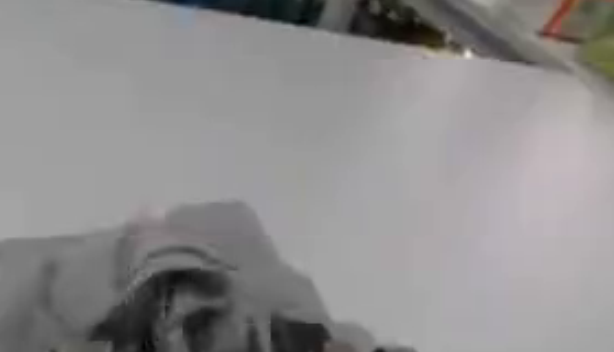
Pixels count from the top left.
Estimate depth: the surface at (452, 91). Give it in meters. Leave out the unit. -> 0.682
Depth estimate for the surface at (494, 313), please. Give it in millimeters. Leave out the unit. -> 407
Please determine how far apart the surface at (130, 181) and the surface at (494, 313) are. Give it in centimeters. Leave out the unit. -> 20.2
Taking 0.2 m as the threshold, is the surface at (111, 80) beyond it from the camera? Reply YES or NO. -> YES
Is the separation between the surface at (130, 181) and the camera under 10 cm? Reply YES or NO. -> NO
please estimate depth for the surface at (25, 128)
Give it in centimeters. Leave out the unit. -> 36.6
